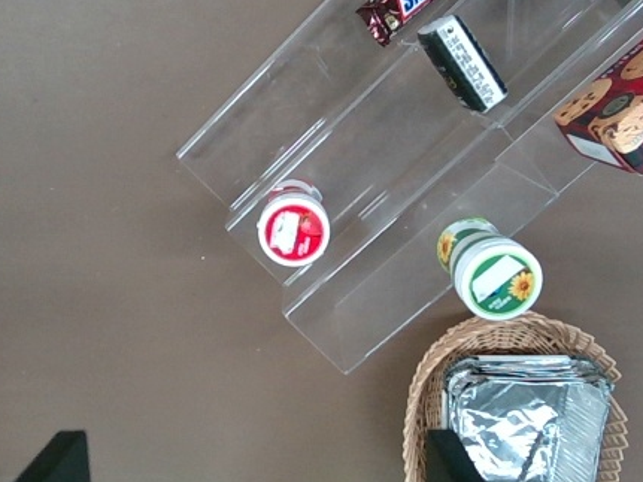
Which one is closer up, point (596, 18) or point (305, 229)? point (305, 229)
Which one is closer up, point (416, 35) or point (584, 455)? point (416, 35)
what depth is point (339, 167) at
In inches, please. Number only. 23.0
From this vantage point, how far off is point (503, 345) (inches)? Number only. 24.4
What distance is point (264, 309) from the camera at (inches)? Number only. 24.5
